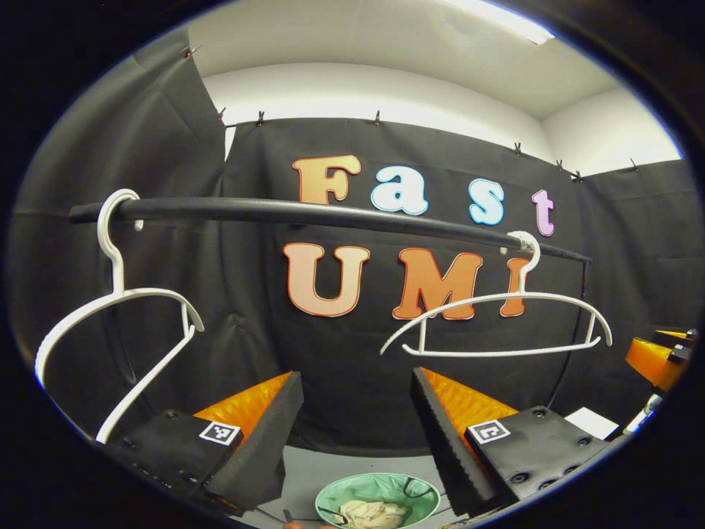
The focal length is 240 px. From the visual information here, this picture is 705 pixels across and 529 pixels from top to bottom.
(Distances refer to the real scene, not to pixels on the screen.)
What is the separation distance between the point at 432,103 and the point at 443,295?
1161 mm

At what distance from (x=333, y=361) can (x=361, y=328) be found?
0.665 feet

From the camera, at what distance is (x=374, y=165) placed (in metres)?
0.925

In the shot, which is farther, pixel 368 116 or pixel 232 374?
pixel 368 116

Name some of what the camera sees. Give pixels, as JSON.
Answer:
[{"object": "crumpled cream garment", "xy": [372, 512]}, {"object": "round green laundry hamper", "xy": [427, 494]}]

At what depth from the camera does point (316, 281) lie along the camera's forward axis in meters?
0.890

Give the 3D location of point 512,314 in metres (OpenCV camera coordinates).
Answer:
(0.693, 0.242, 0.830)

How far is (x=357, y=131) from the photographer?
0.940 m

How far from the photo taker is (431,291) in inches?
34.28

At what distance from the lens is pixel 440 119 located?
0.947m

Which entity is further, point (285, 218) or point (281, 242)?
point (281, 242)

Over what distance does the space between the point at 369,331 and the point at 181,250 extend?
77.6 centimetres

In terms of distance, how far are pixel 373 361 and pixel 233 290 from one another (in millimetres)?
663

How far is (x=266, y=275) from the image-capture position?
91.6 centimetres

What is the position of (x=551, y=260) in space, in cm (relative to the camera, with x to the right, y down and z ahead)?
(95.5, -2.7, 82.8)

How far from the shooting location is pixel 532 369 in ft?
2.690

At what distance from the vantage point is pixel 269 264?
35.94 inches
